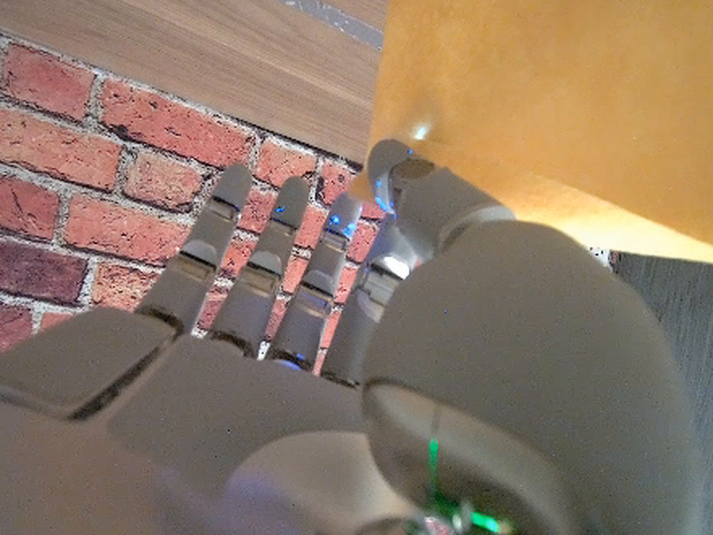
Estimate how far from the lens the point at (x=78, y=118) is.
a. 15.7 in
b. 28.0 in
c. 8.8 in
d. 50.0 in
a.
Estimate how far from the lens the point at (x=29, y=44) is.
a. 35.0 in
b. 22.6 in
c. 14.7 in
c.
Estimate how far from the lens the point at (x=299, y=55) is.
a. 33.3 in
b. 54.8 in
c. 12.3 in
d. 20.3 in
c.
Estimate how far from the lens the point at (x=210, y=172) is.
a. 18.5 in
b. 29.7 in
c. 11.6 in
d. 47.6 in
a.
Estimate how far from the lens the point at (x=335, y=109) is.
a. 15.7 in
b. 8.3 in
a.
Estimate how far from the lens the point at (x=290, y=348) is.
a. 1.0 in
b. 1.7 in
c. 2.8 in
d. 4.6 in
d.
What's the distance from my viewpoint to the point at (x=152, y=159)?
a. 28.7 in
b. 10.3 in
c. 6.2 in
d. 17.2 in
d.
Measure how far the point at (x=299, y=55) and the point at (x=78, y=118) are from each other.
a. 1.8 in
b. 3.3 in
c. 11.7 in
d. 6.2 in
c.
